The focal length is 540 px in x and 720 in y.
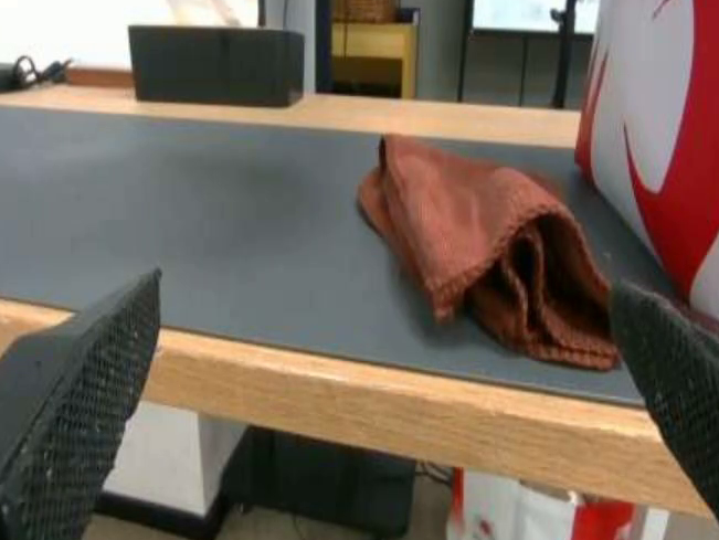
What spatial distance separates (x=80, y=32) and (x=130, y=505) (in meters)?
0.773

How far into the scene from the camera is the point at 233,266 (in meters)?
0.330

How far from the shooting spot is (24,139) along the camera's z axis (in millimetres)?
553

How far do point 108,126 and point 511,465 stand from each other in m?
0.547

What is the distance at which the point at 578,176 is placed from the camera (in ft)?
1.607

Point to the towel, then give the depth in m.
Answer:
(490,241), 0.253 m

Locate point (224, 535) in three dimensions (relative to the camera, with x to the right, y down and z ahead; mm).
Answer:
(-300, 442, 1186)

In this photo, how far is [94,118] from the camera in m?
0.641

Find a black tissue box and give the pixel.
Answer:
(214, 65)

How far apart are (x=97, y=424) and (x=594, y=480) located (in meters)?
0.223

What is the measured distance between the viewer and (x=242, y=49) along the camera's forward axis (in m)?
0.717

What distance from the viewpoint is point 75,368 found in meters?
0.083

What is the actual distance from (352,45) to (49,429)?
226.6 centimetres

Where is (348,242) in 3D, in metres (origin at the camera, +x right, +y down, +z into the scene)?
(-0.008, -0.014, 0.367)

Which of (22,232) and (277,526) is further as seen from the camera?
(277,526)

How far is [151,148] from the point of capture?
1.778 ft

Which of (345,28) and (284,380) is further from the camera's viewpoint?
(345,28)

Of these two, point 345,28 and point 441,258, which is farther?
point 345,28

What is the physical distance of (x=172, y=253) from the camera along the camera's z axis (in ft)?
1.128
